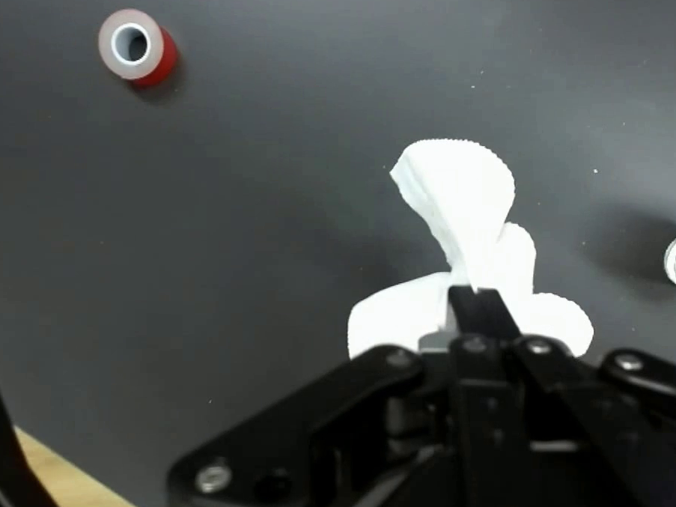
<question>Depth reading at the spot at <452, 363>?</question>
<answer>11.8cm or so.</answer>
<question>depth from camera for the spot at <648, 413></question>
<answer>Depth: 10.8cm.</answer>
<question>Camera-to-spot at <588, 214> range?</question>
<answer>It's roughly 44.1cm from the lens.</answer>
<question>Please tell me the depth of the spot at <51, 435> as seen from the camera.</question>
<answer>It's about 52.2cm away.</answer>
